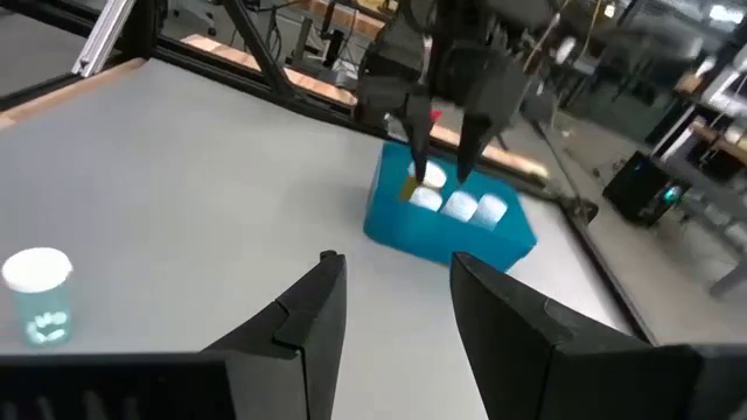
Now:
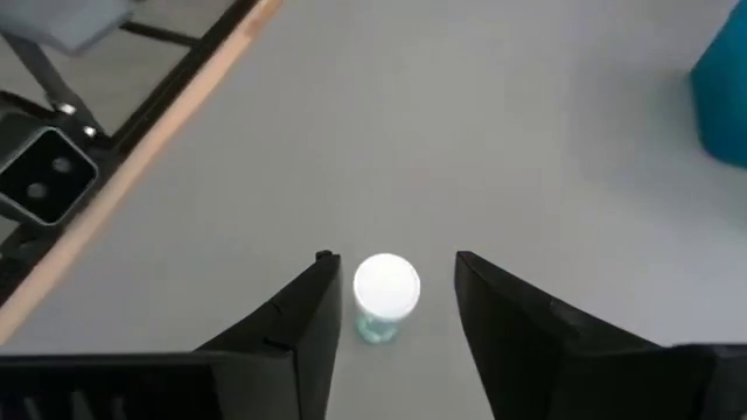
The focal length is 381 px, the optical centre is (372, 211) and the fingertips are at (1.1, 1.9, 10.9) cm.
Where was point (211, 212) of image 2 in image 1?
out of view
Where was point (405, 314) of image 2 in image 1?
[55, 287]
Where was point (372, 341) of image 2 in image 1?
[38, 342]
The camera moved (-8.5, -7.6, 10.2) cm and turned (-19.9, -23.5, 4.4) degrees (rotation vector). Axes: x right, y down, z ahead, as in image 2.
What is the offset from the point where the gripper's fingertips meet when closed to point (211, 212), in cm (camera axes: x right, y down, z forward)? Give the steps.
Match in image 1: out of view, so can't triangulate
Depth by eye ≈ 24.6 cm
Right of the camera = (x - centre x) · depth / focal length = (211 - 372) · 24.6 / 381 = -10.4 cm
Down from the camera = (y - centre y) · depth / focal length = (212 - 211) · 24.6 / 381 = 0.1 cm
Offset = (right, down, depth) - fingertips = (-10.4, 0.1, 24.6) - (1.1, 1.9, 10.9) = (-11.5, -1.8, 13.7) cm
Between the fingers? no
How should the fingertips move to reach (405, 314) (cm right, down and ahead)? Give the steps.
Match in image 1: (55, 287)
Lens distortion: small
With the camera's turn undone = (55, 287) rotated by (19.9, 23.5, -4.4) degrees = (264, 164)
Disparity in y = 164 - 314 = -150 px
Pixels from centre = 164 - 211 = -47 px
Depth = (focal length · move down - pixels from centre · move ahead) / disparity = (381 · (-7.6) - (-47) · 10.2) / (-150) = (-2895.6 - (-479.4)) / (-150) = -2416.2 / (-150) = 16.1 cm
Right of the camera = (x - centre x) · depth / focal length = (405 - 372) · 16.1 / 381 = 1.4 cm
Down from the camera = (y - centre y) · depth / focal length = (314 - 211) · 16.1 / 381 = 4.4 cm
Offset = (right, down, depth) - fingertips = (1.4, 4.4, 16.1) - (1.1, 1.9, 10.9) = (0.3, 2.5, 5.2) cm
Between the fingers? no
